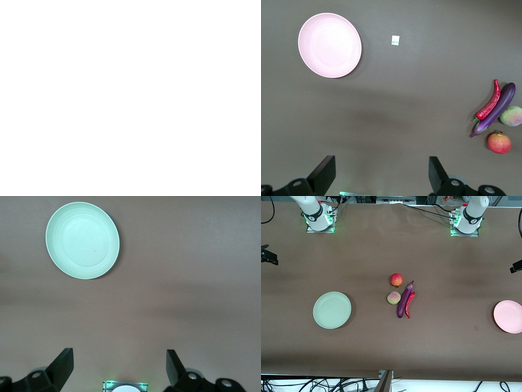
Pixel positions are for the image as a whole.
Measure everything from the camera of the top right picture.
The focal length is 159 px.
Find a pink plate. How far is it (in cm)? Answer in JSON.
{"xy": [329, 45], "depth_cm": 52.4}
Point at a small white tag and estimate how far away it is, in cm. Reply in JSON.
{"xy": [395, 40], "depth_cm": 53.2}
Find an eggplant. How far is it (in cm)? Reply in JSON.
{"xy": [497, 110], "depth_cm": 56.9}
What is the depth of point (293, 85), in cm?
55.3
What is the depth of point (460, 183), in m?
0.103
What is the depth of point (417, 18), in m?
0.518
